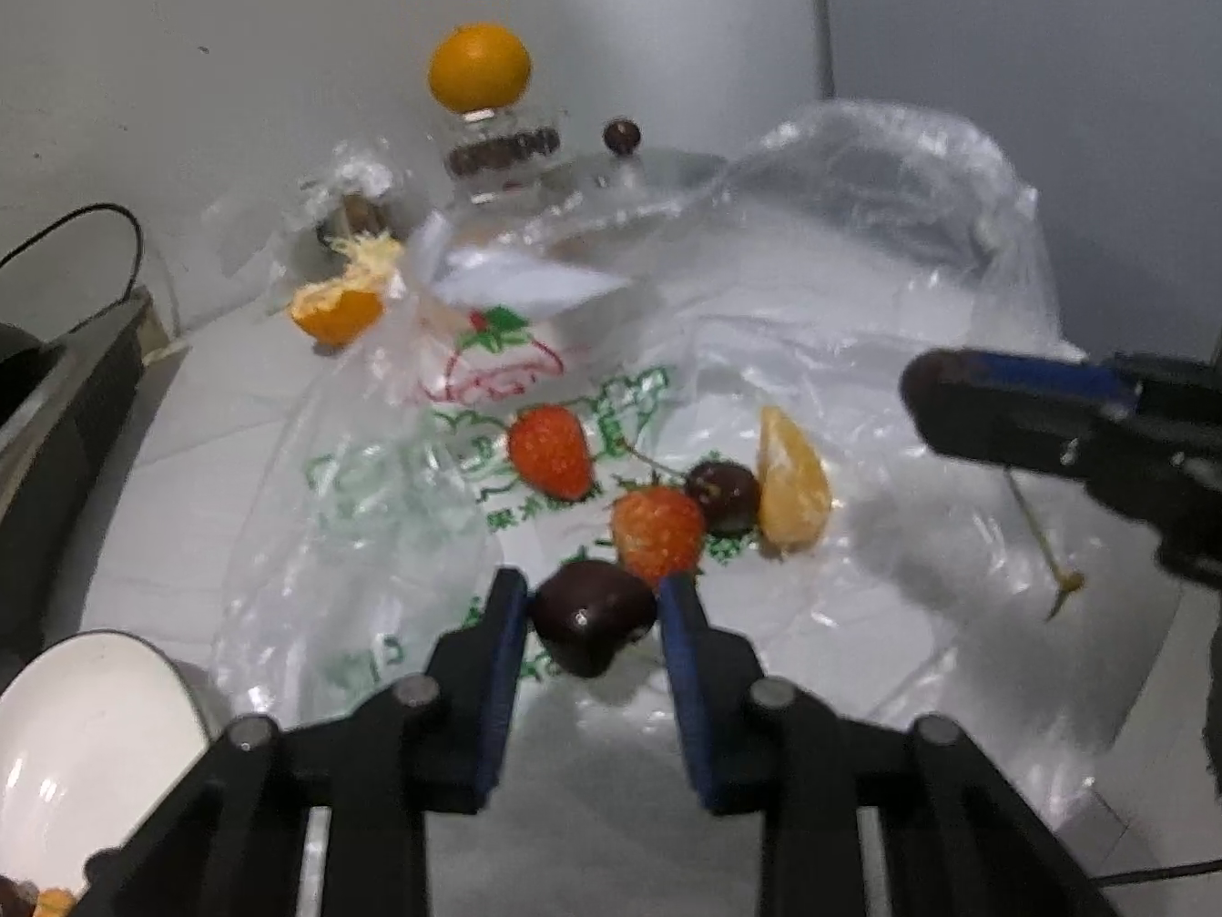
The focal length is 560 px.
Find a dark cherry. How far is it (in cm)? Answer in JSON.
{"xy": [591, 606], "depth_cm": 11.2}
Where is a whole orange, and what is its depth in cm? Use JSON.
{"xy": [480, 67], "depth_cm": 39.0}
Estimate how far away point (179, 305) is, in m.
0.49
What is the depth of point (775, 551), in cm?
19.1
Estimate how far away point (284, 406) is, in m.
0.33
